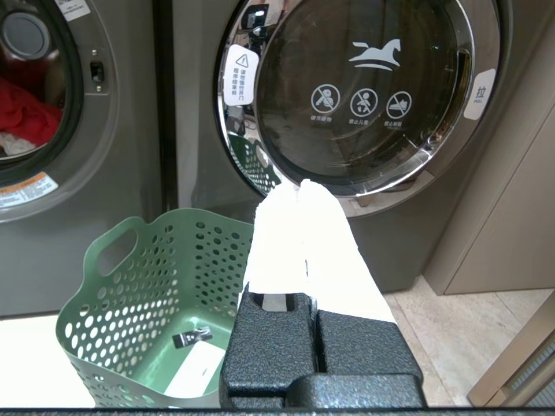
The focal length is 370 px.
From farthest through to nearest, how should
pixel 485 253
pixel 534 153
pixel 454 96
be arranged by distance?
pixel 485 253 → pixel 534 153 → pixel 454 96

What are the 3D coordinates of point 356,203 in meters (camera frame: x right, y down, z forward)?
(0.170, -0.012, 0.816)

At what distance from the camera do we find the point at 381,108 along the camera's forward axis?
713 millimetres

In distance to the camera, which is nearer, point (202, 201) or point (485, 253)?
point (202, 201)

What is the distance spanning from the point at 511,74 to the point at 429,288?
62.1cm

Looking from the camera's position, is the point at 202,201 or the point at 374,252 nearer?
the point at 202,201

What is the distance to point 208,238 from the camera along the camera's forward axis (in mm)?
807

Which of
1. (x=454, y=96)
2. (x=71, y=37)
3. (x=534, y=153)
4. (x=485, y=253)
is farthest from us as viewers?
(x=485, y=253)

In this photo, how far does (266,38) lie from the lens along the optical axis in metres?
0.59

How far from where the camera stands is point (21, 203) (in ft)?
2.30

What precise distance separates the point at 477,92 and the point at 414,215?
0.30m

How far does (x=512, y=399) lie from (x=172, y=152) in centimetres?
86.7

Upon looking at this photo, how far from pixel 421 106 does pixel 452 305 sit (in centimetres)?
62.6

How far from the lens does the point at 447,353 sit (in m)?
0.95

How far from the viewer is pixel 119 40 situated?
0.58m

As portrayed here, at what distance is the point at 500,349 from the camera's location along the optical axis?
3.237 feet

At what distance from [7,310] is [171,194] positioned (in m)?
0.46

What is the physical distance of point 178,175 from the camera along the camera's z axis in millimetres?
745

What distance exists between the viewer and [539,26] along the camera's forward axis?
0.69 m

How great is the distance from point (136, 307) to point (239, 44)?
20.43 inches

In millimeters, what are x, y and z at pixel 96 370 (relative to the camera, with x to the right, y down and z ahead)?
(-236, 211, 481)

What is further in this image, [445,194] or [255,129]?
[445,194]

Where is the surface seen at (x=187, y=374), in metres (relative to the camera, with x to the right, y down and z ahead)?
(-0.193, 0.356, 0.799)
